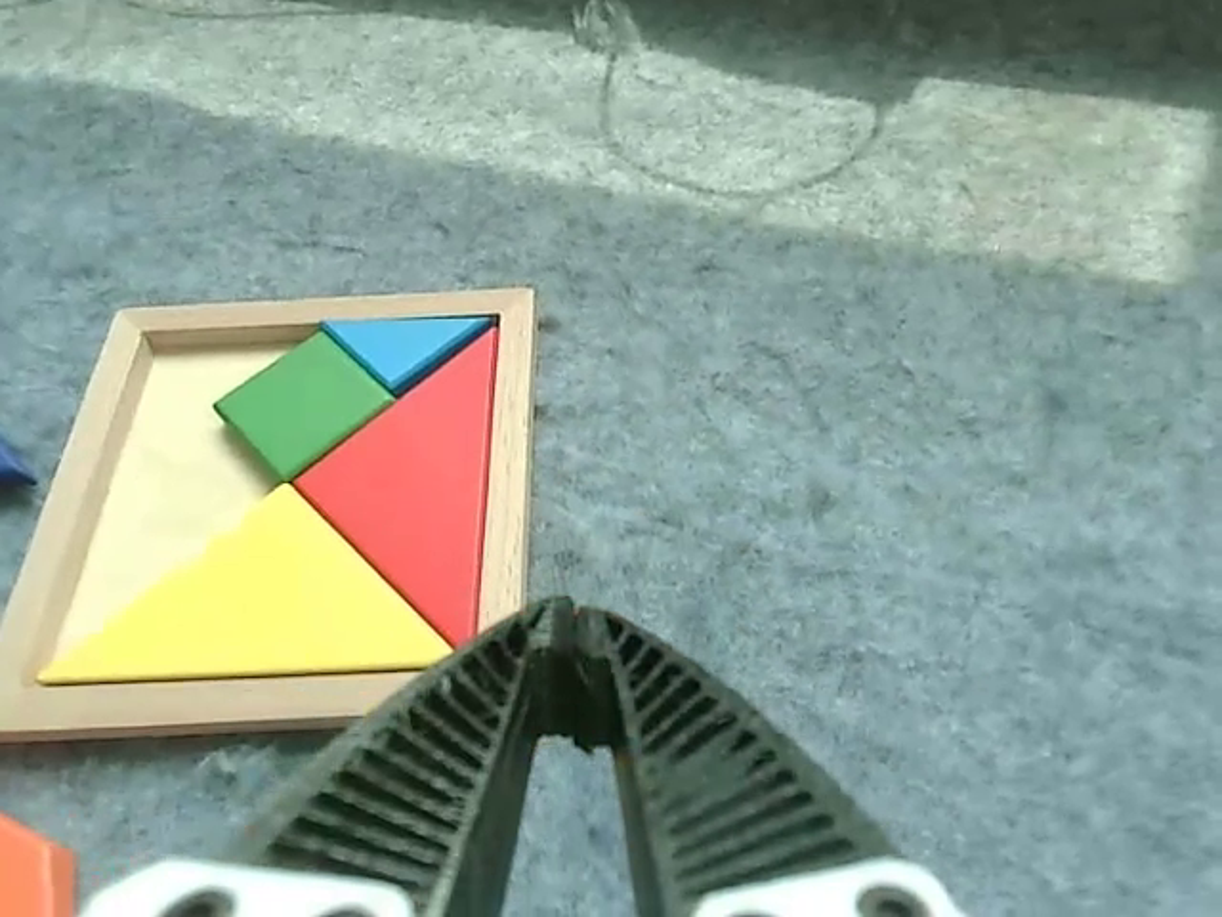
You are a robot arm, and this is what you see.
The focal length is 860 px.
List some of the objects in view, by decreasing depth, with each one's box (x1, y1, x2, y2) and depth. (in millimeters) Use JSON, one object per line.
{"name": "blue triangle block", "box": [323, 317, 493, 395], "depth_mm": 234}
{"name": "green square block", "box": [214, 331, 393, 483], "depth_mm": 225}
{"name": "blue triangle block", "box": [0, 439, 36, 485], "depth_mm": 219}
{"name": "red triangle block", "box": [294, 327, 498, 646], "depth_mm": 211}
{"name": "wooden puzzle tray", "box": [0, 290, 535, 741], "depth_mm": 210}
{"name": "yellow triangle block", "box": [38, 485, 451, 684], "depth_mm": 198}

